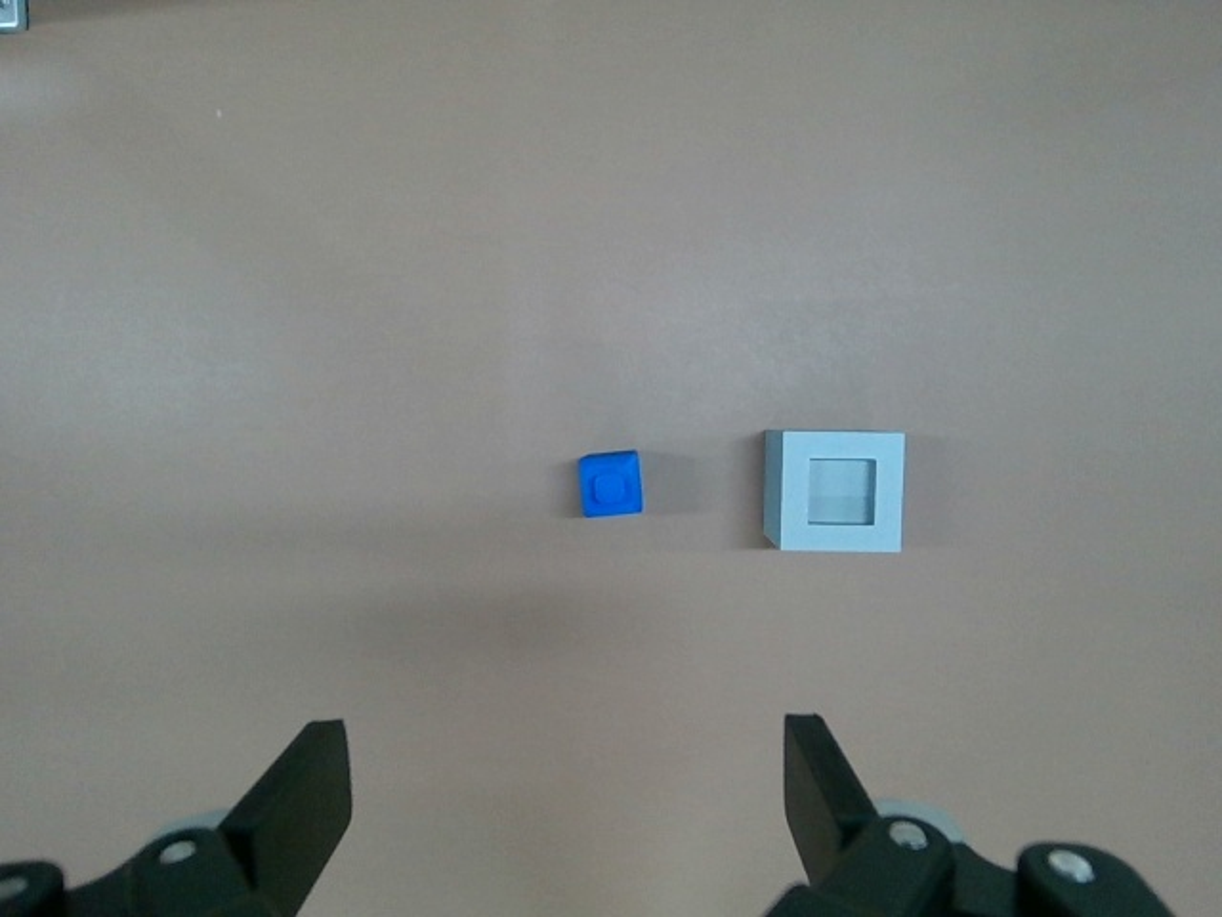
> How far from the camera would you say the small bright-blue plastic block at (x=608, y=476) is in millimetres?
about 562mm
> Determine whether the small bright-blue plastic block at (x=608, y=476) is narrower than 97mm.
yes
